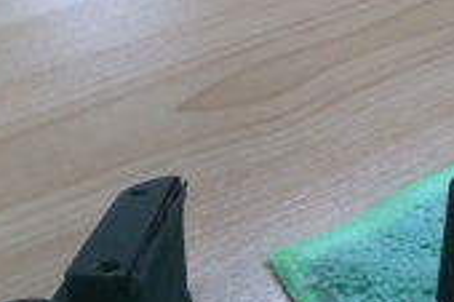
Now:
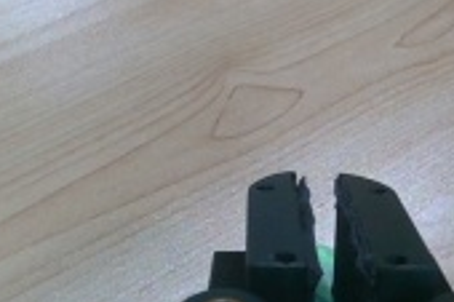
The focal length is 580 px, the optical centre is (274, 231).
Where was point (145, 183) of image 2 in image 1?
out of view
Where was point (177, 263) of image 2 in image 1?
out of view
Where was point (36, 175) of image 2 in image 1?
out of view
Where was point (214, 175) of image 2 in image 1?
out of view
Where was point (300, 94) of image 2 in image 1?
out of view
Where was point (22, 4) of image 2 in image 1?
out of view
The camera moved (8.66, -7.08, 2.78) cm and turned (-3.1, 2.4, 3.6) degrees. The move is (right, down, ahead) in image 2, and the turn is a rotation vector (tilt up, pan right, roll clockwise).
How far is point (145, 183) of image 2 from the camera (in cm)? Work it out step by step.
Match in image 1: out of view, so can't triangulate
Estimated depth ≈ 15.0 cm
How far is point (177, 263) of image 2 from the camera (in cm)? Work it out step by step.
Match in image 1: out of view, so can't triangulate
Estimated depth ≈ 14.1 cm
